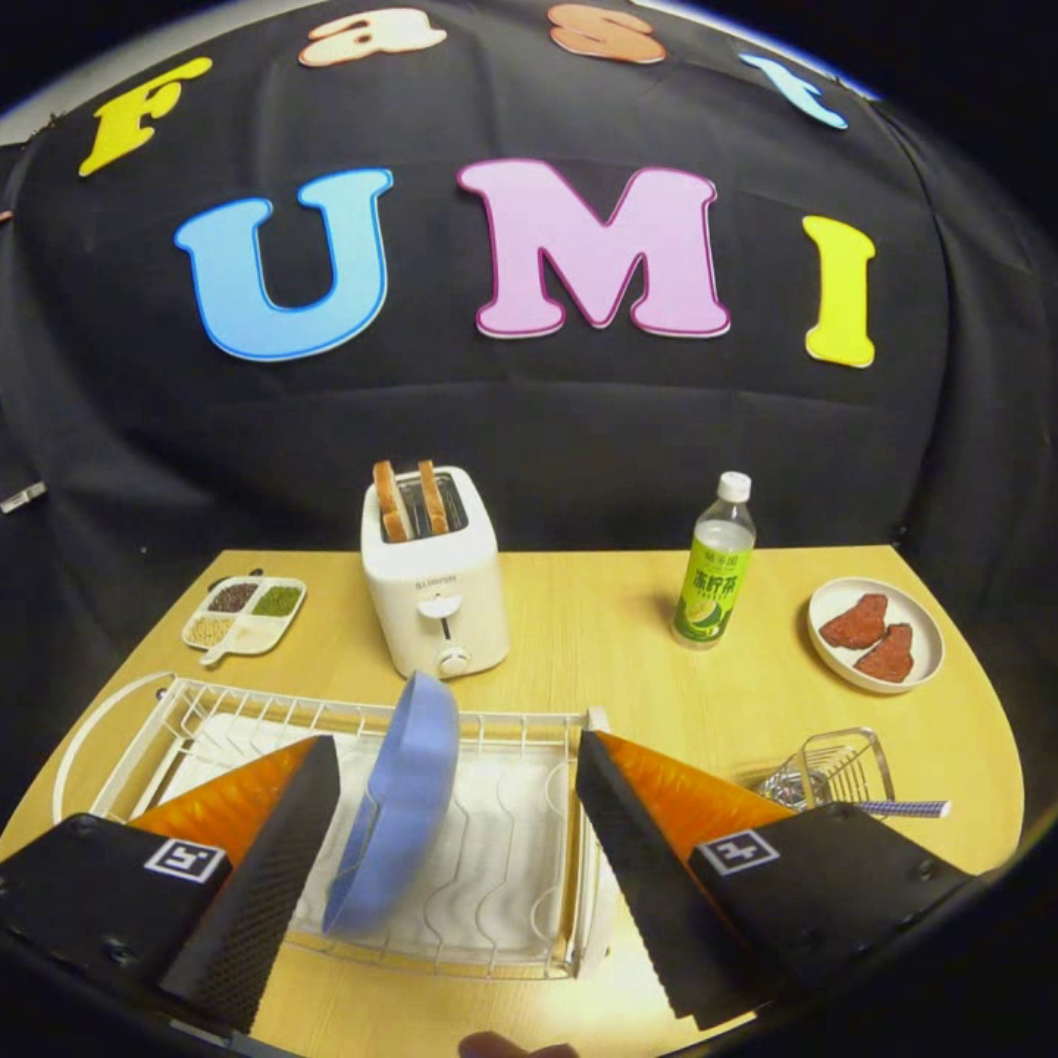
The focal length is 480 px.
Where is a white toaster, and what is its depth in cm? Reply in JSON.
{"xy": [432, 575], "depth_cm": 40.5}
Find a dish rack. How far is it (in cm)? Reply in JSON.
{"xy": [504, 908], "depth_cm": 25.5}
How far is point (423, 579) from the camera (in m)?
0.41
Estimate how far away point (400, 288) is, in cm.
51.7
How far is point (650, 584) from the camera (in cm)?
59.1
